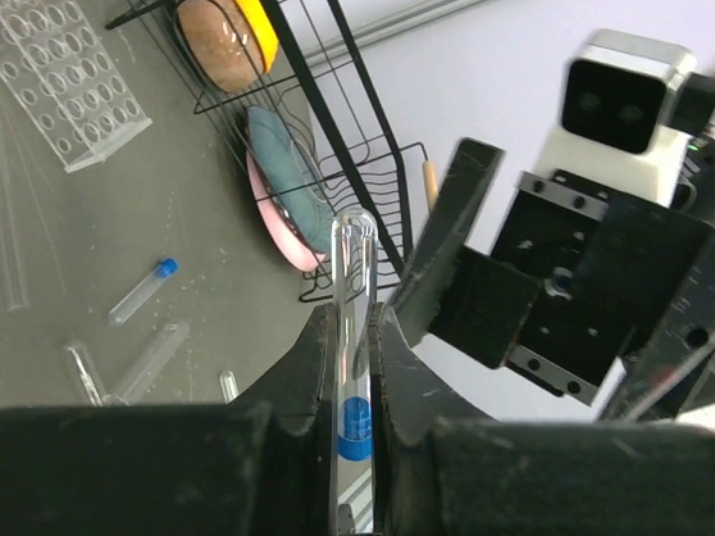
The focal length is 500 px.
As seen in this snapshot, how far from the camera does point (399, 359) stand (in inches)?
3.94

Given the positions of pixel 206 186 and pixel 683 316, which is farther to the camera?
pixel 206 186

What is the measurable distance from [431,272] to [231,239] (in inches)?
14.92

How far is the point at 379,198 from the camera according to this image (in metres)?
0.83

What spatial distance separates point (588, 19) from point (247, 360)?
0.76 meters

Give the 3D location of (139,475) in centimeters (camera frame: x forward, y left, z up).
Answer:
(3.2, 1.4, -1.3)

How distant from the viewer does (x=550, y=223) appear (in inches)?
9.31

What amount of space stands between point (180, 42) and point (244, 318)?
309mm

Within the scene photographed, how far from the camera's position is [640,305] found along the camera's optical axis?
0.21 m

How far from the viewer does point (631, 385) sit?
175mm

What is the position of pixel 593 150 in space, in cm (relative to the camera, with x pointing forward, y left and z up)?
(22.3, -10.6, 5.3)

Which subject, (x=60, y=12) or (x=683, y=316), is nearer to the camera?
(x=683, y=316)

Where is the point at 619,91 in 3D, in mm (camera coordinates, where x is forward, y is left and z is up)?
(199, -106, 71)

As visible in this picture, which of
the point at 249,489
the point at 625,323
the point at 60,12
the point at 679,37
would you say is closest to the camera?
the point at 249,489

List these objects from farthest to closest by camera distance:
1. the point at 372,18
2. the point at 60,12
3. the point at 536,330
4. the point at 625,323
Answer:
1. the point at 372,18
2. the point at 60,12
3. the point at 536,330
4. the point at 625,323

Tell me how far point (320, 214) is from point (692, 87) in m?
0.48

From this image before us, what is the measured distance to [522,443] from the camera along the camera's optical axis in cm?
3.3

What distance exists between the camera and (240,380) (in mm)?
509

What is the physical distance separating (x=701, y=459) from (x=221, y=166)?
1.888 feet

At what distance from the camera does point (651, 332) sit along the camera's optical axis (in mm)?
203

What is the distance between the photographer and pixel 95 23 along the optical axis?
42.3 cm

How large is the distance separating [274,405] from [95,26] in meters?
0.47

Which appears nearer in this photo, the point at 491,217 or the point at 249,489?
the point at 249,489
